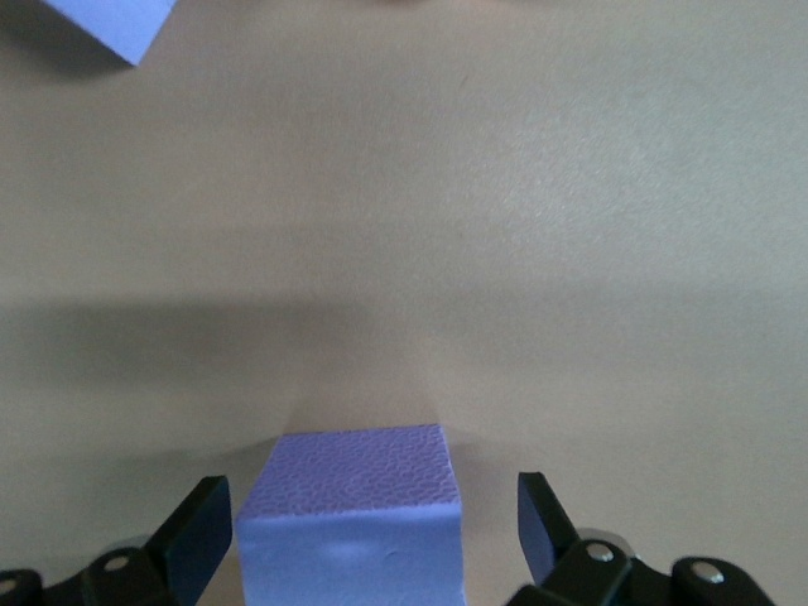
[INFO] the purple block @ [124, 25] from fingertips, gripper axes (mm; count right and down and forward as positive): -78, -148, 6
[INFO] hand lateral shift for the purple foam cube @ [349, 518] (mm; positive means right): -4
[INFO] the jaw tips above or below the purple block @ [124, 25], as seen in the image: below
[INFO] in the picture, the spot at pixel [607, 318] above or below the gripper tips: above
